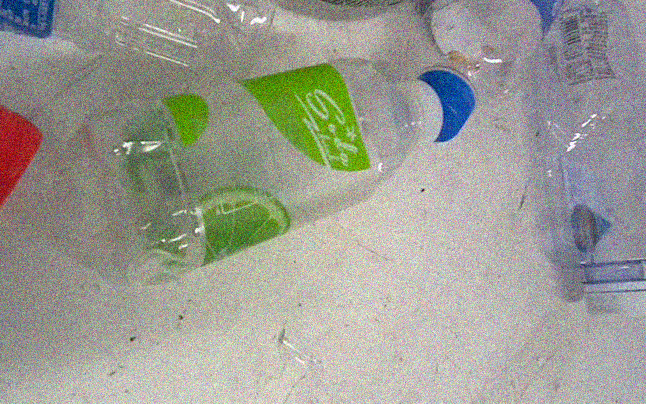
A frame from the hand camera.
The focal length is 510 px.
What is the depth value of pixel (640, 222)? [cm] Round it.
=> 32 cm
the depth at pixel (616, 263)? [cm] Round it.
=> 33 cm
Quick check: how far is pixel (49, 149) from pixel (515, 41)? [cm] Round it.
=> 23 cm
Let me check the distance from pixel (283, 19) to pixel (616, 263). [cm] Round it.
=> 23 cm
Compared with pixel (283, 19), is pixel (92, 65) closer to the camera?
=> yes
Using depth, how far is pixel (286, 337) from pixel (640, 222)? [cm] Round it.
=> 22 cm
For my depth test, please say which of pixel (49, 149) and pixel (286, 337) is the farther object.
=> pixel (286, 337)
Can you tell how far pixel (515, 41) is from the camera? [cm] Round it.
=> 27 cm
